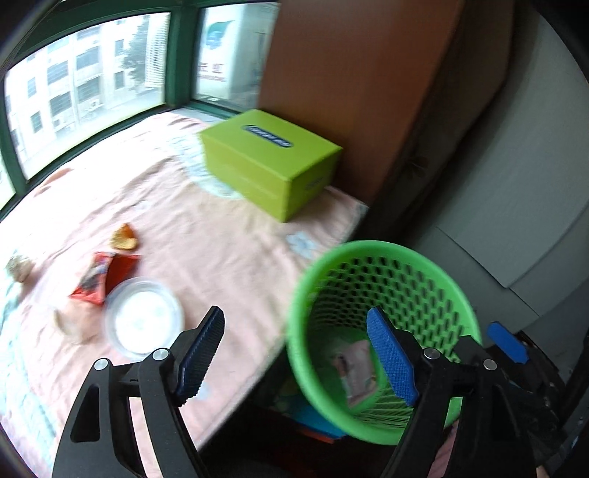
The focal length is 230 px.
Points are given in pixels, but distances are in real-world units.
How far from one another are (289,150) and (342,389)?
42.0 cm

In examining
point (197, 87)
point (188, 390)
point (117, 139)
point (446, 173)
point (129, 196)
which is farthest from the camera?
point (197, 87)

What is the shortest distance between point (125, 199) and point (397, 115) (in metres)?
0.485

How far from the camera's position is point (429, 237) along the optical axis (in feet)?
2.003

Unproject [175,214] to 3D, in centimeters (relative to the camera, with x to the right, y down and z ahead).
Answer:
(-18.8, -5.7, 32.2)

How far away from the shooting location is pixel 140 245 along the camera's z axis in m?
0.276

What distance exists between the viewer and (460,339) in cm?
12.2

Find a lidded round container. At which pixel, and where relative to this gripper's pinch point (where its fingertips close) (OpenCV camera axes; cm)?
[143,318], offset (-16.8, 4.1, 7.5)

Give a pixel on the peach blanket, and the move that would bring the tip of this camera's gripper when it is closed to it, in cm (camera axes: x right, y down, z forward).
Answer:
[221, 239], offset (-10.3, -5.1, 18.0)

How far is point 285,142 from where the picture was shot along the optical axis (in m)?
0.330

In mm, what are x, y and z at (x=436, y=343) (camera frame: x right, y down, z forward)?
(234, 153, 295)

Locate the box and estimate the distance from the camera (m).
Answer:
(272, 161), 0.298 m

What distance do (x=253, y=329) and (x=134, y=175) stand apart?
39.1cm

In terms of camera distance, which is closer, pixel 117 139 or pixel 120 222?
pixel 120 222

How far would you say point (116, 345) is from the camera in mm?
174

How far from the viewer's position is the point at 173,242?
291 mm

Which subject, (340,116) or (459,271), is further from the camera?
(459,271)

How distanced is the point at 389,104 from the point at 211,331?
0.376 metres

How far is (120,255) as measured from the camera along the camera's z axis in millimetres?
232

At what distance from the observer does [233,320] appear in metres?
0.244
